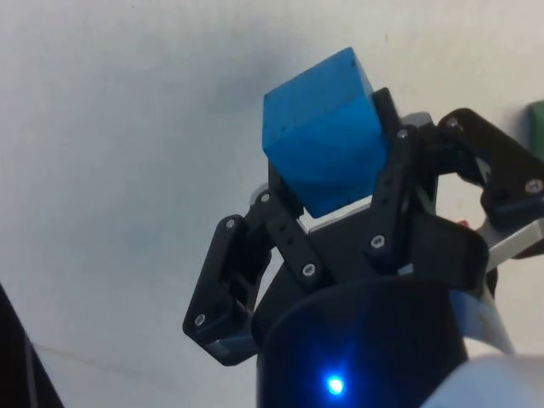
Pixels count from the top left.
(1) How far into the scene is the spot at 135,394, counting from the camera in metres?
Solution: 0.611 metres
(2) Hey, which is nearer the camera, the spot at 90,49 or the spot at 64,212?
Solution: The spot at 90,49
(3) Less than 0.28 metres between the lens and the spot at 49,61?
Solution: No
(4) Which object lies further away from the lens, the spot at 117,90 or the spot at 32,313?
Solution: The spot at 32,313
